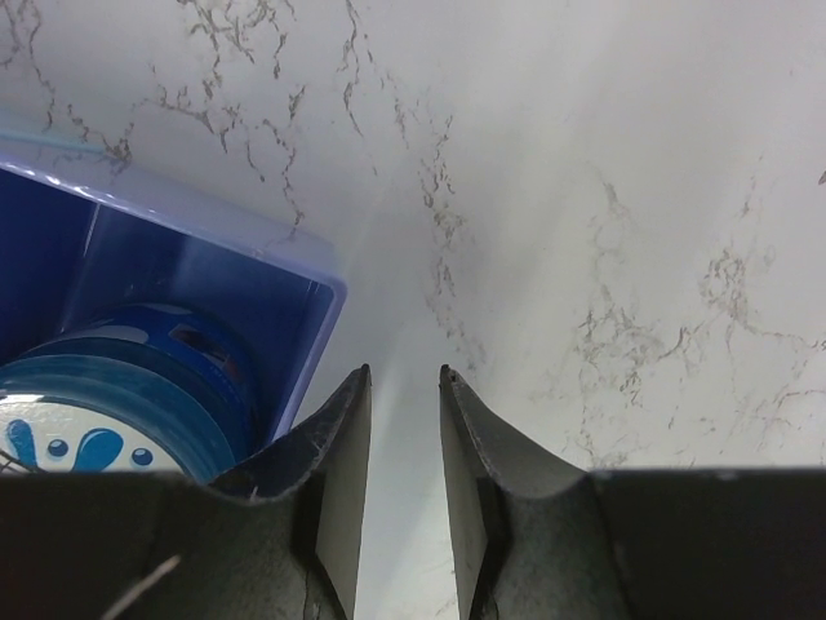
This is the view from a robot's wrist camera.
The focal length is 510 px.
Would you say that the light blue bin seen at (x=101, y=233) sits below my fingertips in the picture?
no

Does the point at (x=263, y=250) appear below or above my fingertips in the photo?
above

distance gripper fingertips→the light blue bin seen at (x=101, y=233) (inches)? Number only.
4.1

